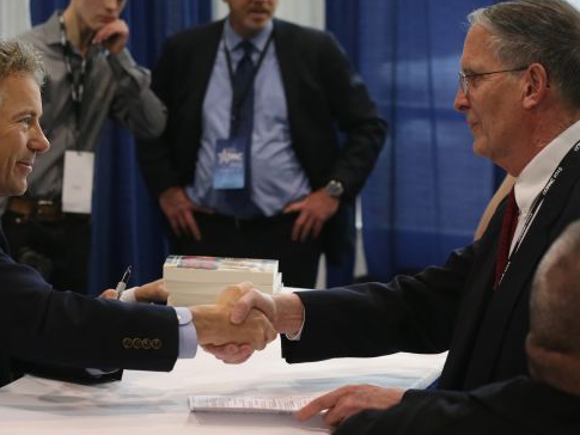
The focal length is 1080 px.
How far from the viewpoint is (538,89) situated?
224 cm

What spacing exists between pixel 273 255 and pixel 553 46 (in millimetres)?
2535

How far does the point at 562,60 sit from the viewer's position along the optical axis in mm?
2242

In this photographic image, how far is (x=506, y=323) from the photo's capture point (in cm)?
198

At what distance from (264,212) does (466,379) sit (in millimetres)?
2621

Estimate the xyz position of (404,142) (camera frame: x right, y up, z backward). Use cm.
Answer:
(56, 37, -540)

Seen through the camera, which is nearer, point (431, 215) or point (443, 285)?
point (443, 285)

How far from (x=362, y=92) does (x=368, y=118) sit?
12cm

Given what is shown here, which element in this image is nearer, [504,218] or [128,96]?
[504,218]

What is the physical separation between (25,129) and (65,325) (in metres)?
0.49

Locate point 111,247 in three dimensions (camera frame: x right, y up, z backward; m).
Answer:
(-0.91, -0.15, -5.43)

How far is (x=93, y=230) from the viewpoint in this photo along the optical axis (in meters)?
5.36

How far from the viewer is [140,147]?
4746 mm

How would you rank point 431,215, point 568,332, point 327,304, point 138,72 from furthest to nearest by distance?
point 431,215, point 138,72, point 327,304, point 568,332

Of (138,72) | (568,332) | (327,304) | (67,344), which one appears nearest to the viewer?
(568,332)

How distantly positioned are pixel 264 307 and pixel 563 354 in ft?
3.86

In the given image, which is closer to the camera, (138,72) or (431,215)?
(138,72)

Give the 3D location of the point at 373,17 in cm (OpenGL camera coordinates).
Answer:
(41, 98, -539)

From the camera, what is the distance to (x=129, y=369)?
229 cm

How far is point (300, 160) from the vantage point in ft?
15.3

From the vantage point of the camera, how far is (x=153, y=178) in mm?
4724

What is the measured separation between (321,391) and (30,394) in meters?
0.61

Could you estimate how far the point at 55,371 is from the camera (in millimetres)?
2276
